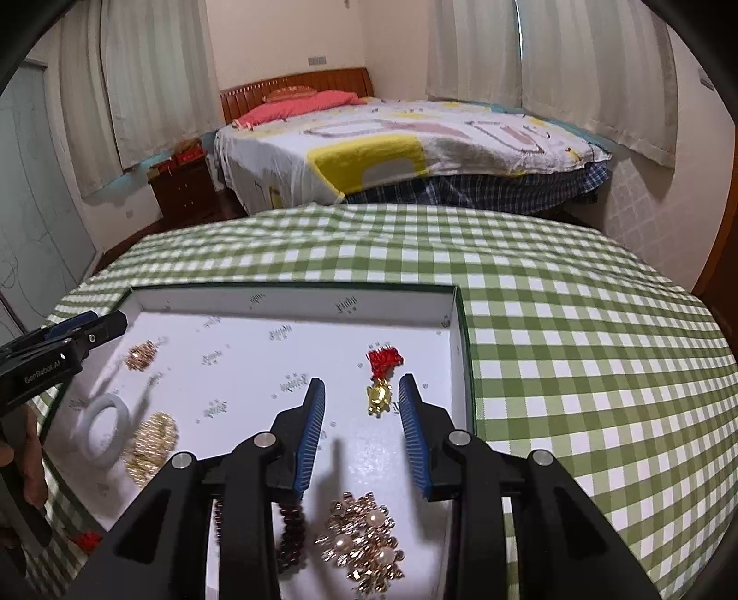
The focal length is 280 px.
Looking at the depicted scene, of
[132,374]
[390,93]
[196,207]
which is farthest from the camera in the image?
[390,93]

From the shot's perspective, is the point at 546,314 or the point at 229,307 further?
the point at 229,307

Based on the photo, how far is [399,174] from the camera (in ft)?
1.507

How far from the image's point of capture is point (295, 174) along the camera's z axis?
42.2 centimetres

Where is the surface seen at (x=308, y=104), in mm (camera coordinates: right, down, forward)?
(-365, -1494, 1561)

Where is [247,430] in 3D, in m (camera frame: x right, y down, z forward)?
(-0.070, 0.071, 0.157)

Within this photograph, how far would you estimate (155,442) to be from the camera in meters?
0.137

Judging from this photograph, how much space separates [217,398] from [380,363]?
11.6cm

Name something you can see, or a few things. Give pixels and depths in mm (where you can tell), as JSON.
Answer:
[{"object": "green checked tablecloth", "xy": [577, 346], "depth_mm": 171}, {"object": "red-tasselled gold charm", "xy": [381, 379], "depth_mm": 172}, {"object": "dark red bead bracelet", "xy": [291, 531]}]

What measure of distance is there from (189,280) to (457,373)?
0.302 meters

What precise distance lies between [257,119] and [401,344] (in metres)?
2.008

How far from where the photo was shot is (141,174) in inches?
61.72

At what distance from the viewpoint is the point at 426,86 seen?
1.535 m

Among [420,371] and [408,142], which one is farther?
[408,142]

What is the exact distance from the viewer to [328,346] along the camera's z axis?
0.199 metres

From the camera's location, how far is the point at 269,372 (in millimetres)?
187

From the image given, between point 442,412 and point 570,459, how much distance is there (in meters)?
0.111

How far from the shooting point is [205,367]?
195mm
